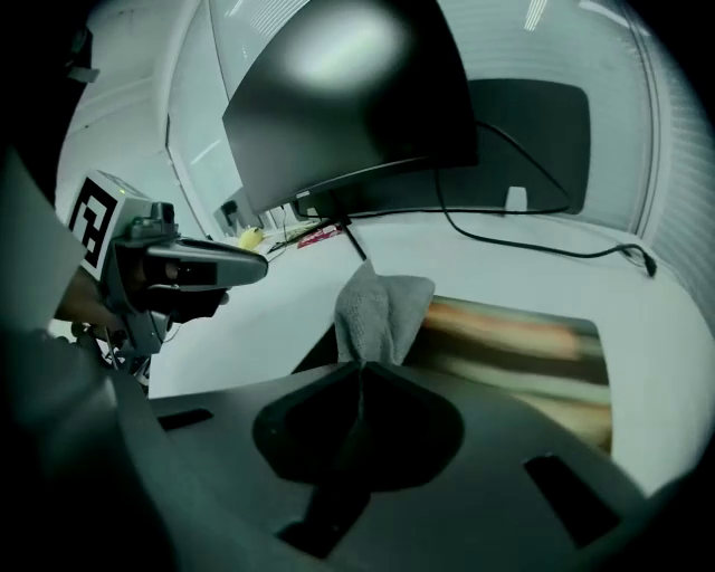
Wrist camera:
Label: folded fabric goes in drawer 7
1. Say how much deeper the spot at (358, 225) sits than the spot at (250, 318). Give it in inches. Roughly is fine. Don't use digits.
Seven inches
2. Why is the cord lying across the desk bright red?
It isn't red; it's black.
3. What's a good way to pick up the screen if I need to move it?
Unplug it first, then hold it by the frame or stand with both hands without pressing on the display.
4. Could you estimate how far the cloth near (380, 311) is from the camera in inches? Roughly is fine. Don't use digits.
Six inches
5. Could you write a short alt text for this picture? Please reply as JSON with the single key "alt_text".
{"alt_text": "Fisheye view of a gripper holding a piece of fabric over a white desk with a dark monitor"}
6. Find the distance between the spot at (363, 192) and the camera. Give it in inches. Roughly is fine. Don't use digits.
Sixteen inches
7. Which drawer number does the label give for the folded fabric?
Drawer 7
